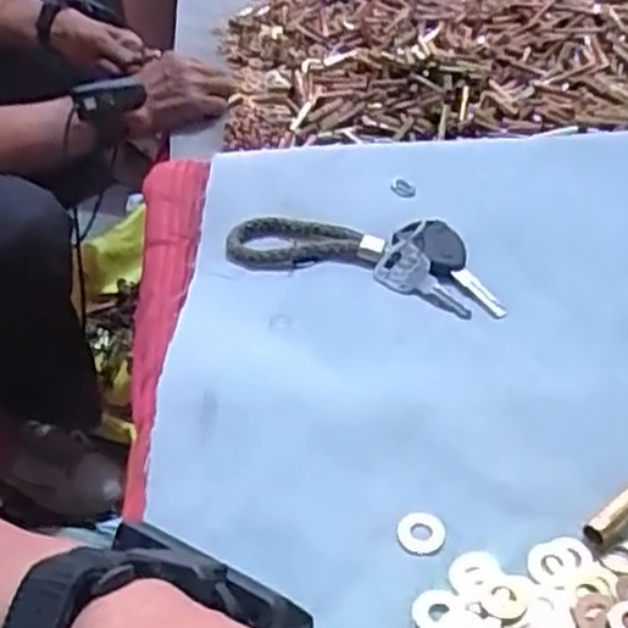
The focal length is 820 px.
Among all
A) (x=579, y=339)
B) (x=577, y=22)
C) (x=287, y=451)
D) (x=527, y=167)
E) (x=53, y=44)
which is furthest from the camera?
(x=53, y=44)

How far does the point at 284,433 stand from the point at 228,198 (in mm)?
166

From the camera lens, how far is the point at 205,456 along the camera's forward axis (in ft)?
1.025

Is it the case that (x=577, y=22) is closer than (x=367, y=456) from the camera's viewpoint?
No

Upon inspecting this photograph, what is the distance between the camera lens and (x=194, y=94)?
93.1cm

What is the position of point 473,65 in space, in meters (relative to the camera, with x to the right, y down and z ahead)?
(0.177, -0.273, 0.913)

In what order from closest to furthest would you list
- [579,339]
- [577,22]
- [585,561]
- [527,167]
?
[585,561] → [579,339] → [527,167] → [577,22]

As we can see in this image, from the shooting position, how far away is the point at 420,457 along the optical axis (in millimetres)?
319

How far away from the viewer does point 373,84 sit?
3.044 ft

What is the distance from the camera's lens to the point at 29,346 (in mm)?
813

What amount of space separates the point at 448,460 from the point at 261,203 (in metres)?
0.182

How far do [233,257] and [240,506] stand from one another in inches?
6.00

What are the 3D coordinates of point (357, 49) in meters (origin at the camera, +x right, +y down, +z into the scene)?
(0.055, -0.319, 1.015)

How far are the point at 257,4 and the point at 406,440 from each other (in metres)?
1.000

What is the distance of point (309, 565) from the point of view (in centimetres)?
28.3

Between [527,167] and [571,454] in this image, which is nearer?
[571,454]

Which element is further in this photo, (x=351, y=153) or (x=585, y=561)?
(x=351, y=153)

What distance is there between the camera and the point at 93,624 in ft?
0.656

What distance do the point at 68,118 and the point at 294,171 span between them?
0.474 meters

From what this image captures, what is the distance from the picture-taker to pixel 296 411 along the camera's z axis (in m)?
0.327

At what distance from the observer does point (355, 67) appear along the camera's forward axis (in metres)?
0.965

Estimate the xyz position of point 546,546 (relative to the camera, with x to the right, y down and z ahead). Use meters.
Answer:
(0.084, 0.084, 0.288)

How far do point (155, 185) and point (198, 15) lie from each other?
78.4cm
